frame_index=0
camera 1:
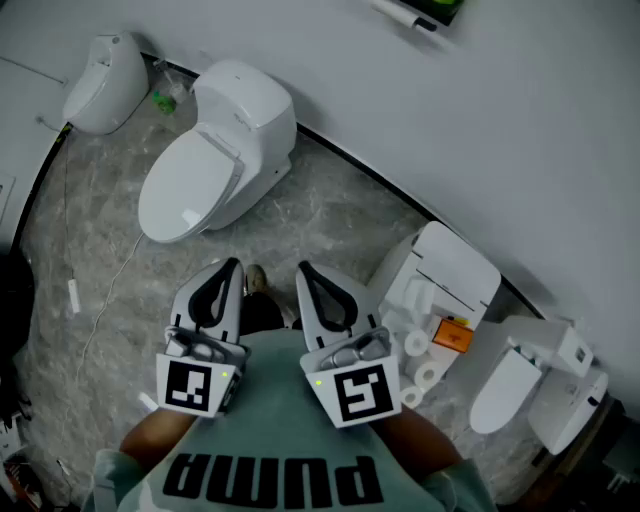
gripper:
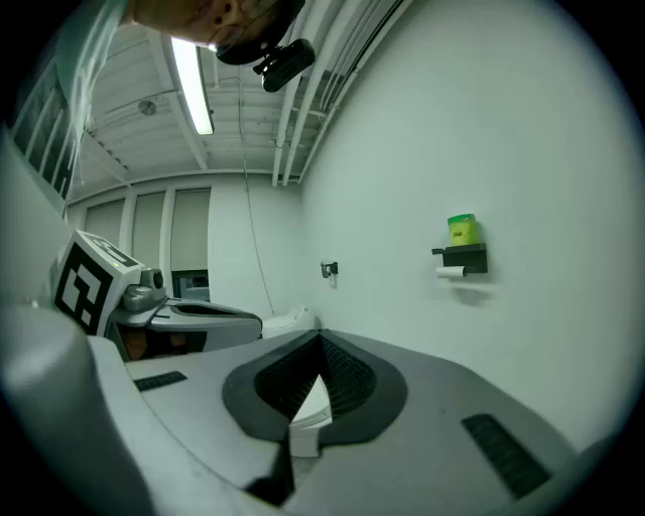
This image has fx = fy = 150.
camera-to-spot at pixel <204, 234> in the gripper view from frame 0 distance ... 201.7 cm.
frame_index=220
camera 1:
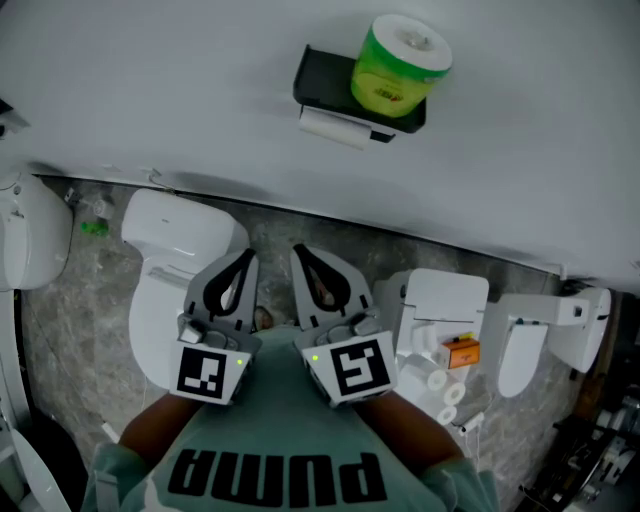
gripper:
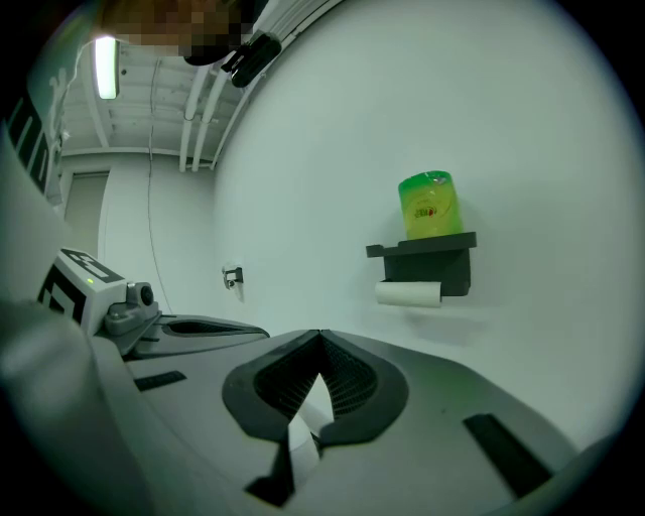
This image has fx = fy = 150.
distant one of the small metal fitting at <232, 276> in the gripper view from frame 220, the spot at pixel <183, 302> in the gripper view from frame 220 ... The spot at pixel <183, 302> in the gripper view from frame 220.
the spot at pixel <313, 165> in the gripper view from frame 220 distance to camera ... 43.8 cm.
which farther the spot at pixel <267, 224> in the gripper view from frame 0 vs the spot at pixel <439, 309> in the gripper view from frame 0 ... The spot at pixel <267, 224> in the gripper view from frame 0.
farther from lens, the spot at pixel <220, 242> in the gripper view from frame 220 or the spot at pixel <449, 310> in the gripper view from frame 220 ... The spot at pixel <220, 242> in the gripper view from frame 220.
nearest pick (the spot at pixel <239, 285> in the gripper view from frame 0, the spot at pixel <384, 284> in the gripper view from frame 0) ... The spot at pixel <384, 284> in the gripper view from frame 0.
